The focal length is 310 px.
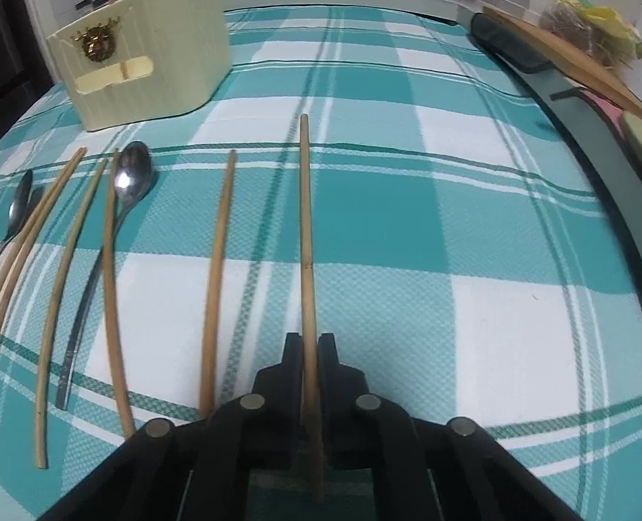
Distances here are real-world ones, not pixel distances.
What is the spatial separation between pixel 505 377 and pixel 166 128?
0.295 metres

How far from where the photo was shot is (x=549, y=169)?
200 mm

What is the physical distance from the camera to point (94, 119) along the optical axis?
0.224 meters

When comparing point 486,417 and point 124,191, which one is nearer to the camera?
point 486,417

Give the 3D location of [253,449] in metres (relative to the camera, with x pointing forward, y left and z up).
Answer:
(0.060, 0.015, -0.044)

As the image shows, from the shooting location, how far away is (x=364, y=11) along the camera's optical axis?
17.84 inches

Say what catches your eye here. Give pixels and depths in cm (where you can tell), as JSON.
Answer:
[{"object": "bamboo chopstick", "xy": [306, 225], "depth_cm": 16.2}, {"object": "wooden board", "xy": [568, 50]}]

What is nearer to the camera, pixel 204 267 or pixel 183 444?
pixel 183 444

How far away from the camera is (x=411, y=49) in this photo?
33.0 centimetres

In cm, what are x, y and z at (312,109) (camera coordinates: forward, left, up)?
(22.9, 0.6, 12.3)

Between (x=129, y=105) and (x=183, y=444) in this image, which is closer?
(x=183, y=444)

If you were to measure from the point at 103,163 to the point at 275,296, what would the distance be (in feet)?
0.651

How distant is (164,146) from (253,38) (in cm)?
27.8

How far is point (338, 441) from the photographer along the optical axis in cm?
6.5

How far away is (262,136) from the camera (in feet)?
0.685

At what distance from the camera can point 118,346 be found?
12.3 centimetres

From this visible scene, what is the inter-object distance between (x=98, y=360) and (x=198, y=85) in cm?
23.1

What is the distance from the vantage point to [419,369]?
12.1 cm
